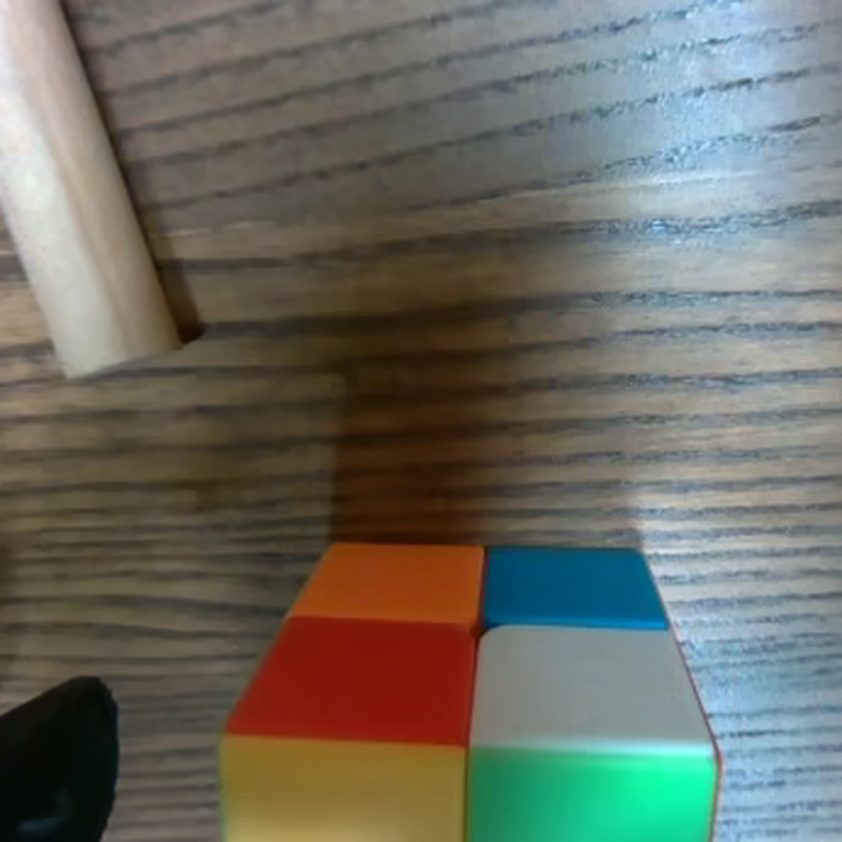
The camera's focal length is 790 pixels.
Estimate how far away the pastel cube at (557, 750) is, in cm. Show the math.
Real span ≈ 2.3 cm
Endpoints: (470, 750), (714, 750)
Span in the image = 714 - 470 = 244 px
Distance from the camera = focal length * real span / span in the image = 790 * 2.3 / 244 = 7.4 cm
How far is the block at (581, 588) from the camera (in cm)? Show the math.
Real span ≈ 2.4 cm
Endpoints: (485, 587), (655, 589)
Span in the image = sqrt((655 - 485)^2 + (589 - 587)^2) = 170 px
Distance from the camera = focal length * real span / span in the image = 790 * 2.4 / 170 = 11.2 cm
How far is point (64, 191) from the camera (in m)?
0.095
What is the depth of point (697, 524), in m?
0.122
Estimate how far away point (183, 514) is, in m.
0.123
